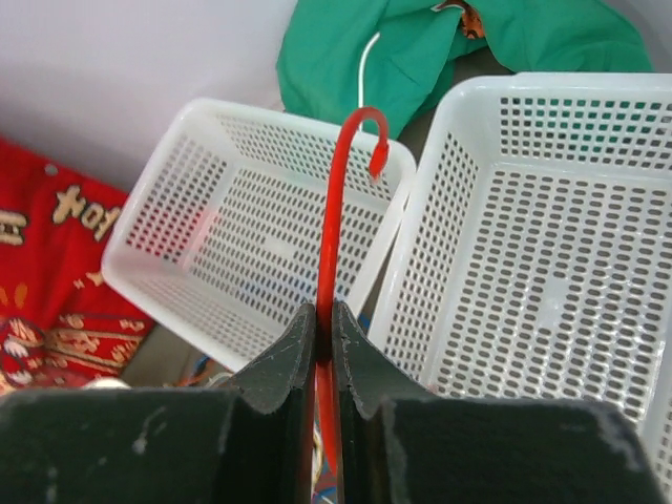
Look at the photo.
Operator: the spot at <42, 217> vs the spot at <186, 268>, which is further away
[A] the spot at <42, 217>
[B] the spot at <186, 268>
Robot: [B] the spot at <186, 268>
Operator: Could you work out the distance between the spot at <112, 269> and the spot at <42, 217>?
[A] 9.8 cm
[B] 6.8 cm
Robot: [A] 9.8 cm
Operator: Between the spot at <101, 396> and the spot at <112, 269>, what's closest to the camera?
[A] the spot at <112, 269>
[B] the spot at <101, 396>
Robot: [B] the spot at <101, 396>
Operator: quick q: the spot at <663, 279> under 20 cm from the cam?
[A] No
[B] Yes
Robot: [A] No
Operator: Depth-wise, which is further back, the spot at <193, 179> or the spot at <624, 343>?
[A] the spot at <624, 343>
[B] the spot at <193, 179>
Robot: [B] the spot at <193, 179>
